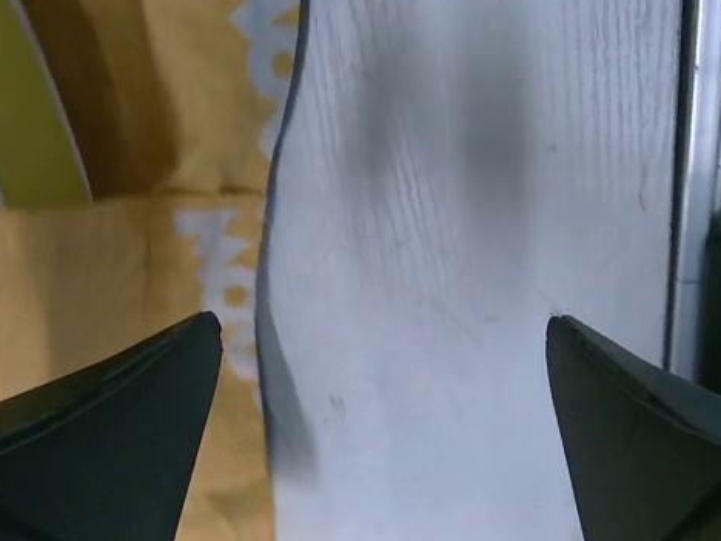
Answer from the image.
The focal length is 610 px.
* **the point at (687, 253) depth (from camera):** 20.8 cm
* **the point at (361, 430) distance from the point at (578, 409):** 15.7 cm
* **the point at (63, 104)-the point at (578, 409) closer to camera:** The point at (578, 409)
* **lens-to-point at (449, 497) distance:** 27.6 cm
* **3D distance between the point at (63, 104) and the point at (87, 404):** 15.5 cm
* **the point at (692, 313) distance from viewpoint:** 21.6 cm
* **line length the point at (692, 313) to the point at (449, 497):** 13.4 cm
